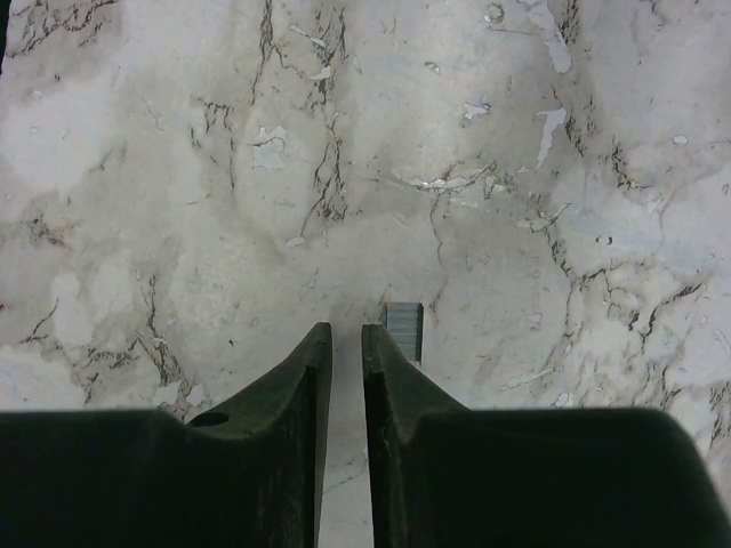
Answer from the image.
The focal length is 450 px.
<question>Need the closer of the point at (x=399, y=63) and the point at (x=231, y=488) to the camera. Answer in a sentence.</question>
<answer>Weighing the point at (x=399, y=63) against the point at (x=231, y=488) for camera distance, the nearer is the point at (x=231, y=488).</answer>
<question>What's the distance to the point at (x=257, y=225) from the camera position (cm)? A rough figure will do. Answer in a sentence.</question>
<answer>The point at (x=257, y=225) lies at roughly 15 centimeters from the camera.</answer>
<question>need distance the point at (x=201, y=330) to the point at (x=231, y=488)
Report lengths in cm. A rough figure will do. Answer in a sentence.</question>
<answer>Measured point to point, the point at (x=201, y=330) and the point at (x=231, y=488) are 12 centimeters apart.</answer>
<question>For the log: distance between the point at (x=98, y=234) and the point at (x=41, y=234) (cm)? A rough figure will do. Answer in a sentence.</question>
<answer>From the point at (x=98, y=234) to the point at (x=41, y=234) it is 2 centimeters.</answer>
